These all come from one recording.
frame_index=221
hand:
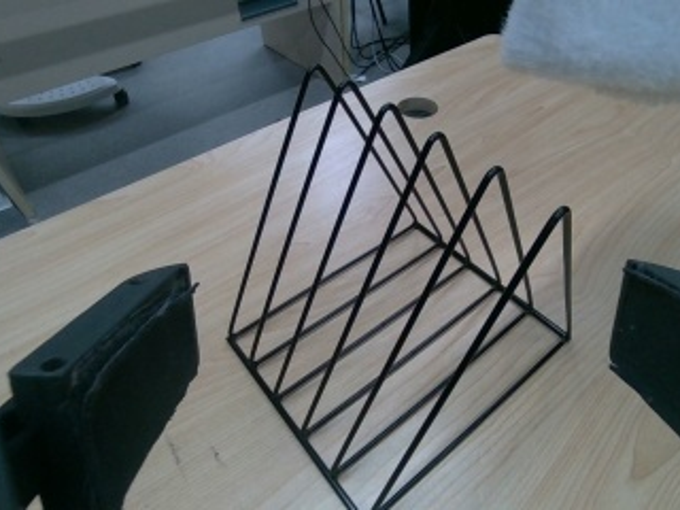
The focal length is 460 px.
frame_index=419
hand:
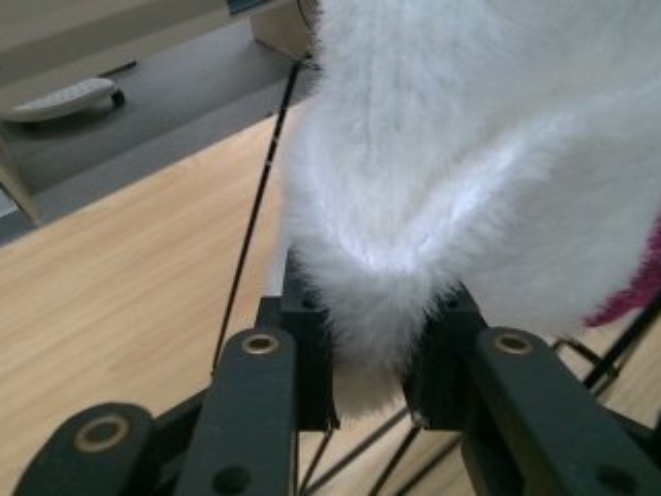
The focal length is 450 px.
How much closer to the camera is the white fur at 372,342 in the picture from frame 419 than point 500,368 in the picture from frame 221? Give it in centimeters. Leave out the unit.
22.7
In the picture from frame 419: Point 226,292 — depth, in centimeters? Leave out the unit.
33.0
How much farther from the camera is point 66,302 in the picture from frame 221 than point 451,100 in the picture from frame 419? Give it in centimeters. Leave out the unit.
28.6
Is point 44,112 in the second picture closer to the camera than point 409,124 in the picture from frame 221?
no
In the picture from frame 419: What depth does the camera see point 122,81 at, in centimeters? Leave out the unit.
178.5
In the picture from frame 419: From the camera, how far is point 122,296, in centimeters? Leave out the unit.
33.4
